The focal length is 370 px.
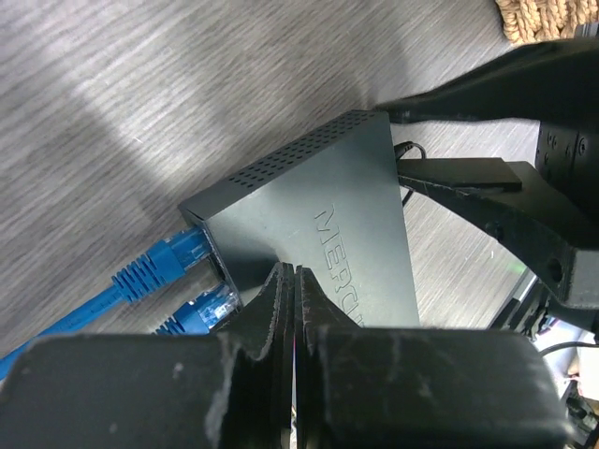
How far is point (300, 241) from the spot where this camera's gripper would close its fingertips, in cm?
1.4

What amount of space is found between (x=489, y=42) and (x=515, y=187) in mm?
155

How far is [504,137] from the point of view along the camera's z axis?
305 mm

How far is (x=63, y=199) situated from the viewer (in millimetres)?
119

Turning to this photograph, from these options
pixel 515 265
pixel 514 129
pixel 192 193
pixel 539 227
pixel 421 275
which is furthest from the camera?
pixel 515 265

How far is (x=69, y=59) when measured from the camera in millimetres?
110

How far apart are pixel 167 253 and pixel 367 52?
0.14 m

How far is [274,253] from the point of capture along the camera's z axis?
5.92 inches

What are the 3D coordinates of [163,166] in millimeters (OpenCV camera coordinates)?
(-51, -23, 137)

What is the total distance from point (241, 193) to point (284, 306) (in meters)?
0.06

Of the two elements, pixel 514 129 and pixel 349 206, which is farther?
pixel 514 129

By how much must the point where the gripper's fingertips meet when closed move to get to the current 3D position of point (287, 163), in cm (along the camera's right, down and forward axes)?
(-0.2, -4.4, 0.1)

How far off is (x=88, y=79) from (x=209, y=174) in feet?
0.17

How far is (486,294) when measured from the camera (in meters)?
0.38

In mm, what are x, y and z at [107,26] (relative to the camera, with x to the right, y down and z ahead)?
(-61, -63, 114)

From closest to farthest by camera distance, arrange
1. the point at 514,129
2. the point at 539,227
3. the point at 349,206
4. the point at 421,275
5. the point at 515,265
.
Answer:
the point at 539,227 < the point at 349,206 < the point at 421,275 < the point at 514,129 < the point at 515,265

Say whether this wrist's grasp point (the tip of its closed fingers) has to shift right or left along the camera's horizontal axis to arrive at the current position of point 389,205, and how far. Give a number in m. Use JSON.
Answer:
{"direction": "right", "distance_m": 0.048}

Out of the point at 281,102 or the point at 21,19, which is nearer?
the point at 21,19

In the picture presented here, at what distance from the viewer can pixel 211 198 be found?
0.461 ft

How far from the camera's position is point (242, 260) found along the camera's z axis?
5.58 inches

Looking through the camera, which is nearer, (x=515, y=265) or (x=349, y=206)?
(x=349, y=206)

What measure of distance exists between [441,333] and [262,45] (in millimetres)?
144

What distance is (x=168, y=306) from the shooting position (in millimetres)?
155

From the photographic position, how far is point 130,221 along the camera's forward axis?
0.14 meters

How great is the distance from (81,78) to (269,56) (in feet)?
0.23

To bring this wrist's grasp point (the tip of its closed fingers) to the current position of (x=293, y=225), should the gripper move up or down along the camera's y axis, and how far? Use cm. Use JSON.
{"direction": "up", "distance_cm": 1.8}

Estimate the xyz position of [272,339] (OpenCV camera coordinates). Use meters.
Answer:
(-0.006, 0.023, 0.075)
